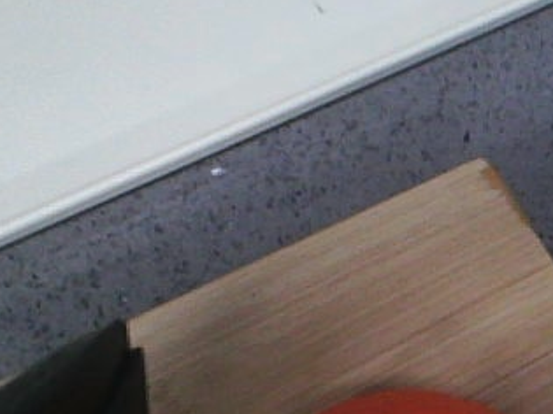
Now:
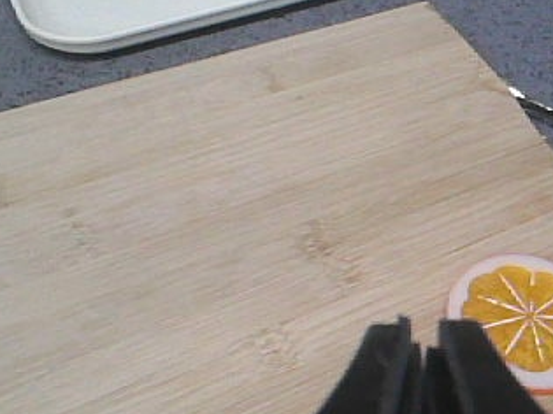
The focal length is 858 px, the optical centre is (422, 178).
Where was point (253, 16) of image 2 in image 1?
[152, 181]
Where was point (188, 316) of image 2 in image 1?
out of view
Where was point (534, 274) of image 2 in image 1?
out of view
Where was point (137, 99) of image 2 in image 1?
out of view
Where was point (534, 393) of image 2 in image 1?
out of view
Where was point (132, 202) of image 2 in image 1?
out of view
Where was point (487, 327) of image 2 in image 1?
out of view
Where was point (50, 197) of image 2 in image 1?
out of view
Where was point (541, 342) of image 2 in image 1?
out of view
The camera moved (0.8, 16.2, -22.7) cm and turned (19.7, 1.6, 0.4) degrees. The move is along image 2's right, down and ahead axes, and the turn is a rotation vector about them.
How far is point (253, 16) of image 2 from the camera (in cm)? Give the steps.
Same point in image 1: (152, 181)
Lens distortion: small
Corrected for the turn = (152, 181) rotated by (-19.7, -1.6, -0.4) degrees = (108, 492)
Shift in y = 492 - 16 = 476 px
Pixels from centre = 492 - 178 = 314 px
Depth = (focal length · move down - pixels from centre · move ahead) / shift = (858 · 16.2 - 314 · (-22.7)) / 476 = (13899.6 - (-7127.8)) / 476 = 21027.4 / 476 = 44.2 cm
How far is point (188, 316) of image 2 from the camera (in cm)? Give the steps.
Same point in image 1: out of view, so can't triangulate
Depth by eye ≈ 30.2 cm
